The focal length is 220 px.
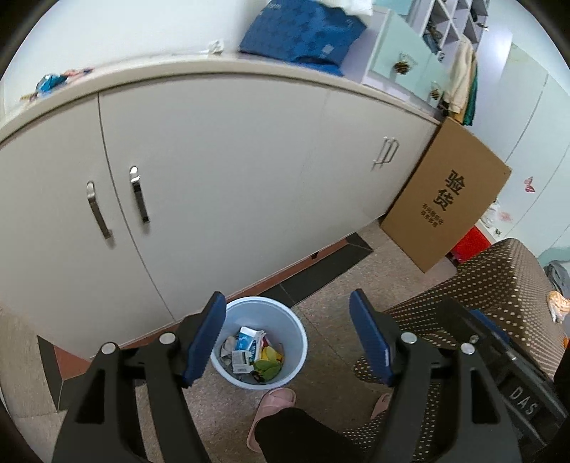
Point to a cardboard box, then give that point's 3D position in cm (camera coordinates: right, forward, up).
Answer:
[449, 206], at (86.6, 92.7, 16.8)

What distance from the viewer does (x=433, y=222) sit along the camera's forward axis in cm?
103.1

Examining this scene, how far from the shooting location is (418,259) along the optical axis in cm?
117.7

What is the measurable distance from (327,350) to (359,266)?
479 mm

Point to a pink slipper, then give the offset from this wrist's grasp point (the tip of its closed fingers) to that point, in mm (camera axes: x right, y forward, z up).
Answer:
(272,402), offset (-45, 415, -481)

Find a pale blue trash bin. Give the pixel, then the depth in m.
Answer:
(295,327), 0.549 m

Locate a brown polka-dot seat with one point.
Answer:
(505, 285)

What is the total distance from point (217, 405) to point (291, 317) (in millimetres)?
418

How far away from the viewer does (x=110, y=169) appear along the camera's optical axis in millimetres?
208

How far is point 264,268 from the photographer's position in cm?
74.7

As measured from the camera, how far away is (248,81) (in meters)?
0.246

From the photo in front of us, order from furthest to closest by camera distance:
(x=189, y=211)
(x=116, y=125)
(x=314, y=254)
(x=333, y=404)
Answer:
1. (x=314, y=254)
2. (x=333, y=404)
3. (x=189, y=211)
4. (x=116, y=125)

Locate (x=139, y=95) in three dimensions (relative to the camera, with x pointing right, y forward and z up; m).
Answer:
(-0.170, 0.169, 0.164)

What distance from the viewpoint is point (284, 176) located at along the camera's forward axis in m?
0.459

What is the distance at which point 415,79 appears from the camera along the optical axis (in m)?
0.591

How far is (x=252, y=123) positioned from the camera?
1.005 feet

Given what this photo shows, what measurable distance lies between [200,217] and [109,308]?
325 mm

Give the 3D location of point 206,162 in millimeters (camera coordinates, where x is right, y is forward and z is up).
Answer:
(-125, 311, 117)

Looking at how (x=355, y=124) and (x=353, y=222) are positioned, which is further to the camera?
(x=353, y=222)

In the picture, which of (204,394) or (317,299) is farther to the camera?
(317,299)

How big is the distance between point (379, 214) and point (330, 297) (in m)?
0.612
